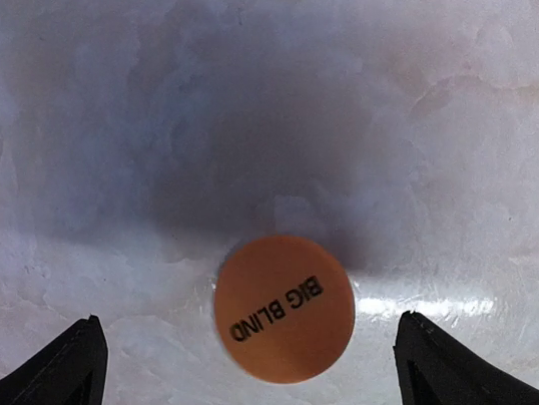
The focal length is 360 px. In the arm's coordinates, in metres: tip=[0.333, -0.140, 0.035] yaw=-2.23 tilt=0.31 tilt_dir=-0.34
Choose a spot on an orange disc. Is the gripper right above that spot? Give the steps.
Orange disc: pixel (285, 304)
Where the gripper would land: (251, 321)
Error right in the picture ≈ 0.010 m
Error up in the picture ≈ 0.007 m
Picture right, in the arm's axes = (cos(yaw), sin(yaw)) = (cos(-2.23), sin(-2.23)) = (-0.612, -0.790)
Picture up, in the arm's axes = (-sin(yaw), cos(yaw)) = (0.790, -0.612)
Move = error right × picture right + error up × picture up = 0.010 × (-0.612, -0.790) + 0.007 × (0.790, -0.612) = (-0.001, -0.012) m
Goal = tip + move = (0.333, -0.140) + (-0.001, -0.012) = (0.332, -0.152) m
Length of the move = √((-0.001)² + (-0.012)²) = 0.012 m
Lined up (within 0.02 m)? 0.012 < 0.02, so yes
